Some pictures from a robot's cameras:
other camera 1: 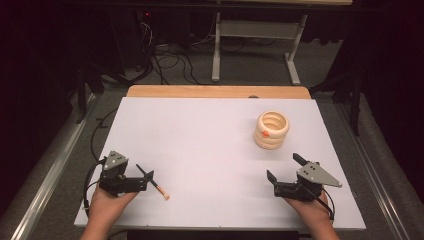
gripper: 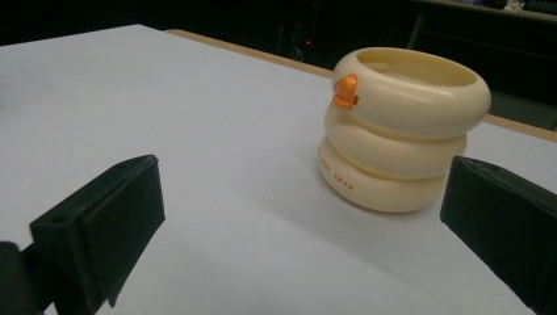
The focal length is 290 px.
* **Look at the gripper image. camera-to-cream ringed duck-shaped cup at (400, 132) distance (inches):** 6.7
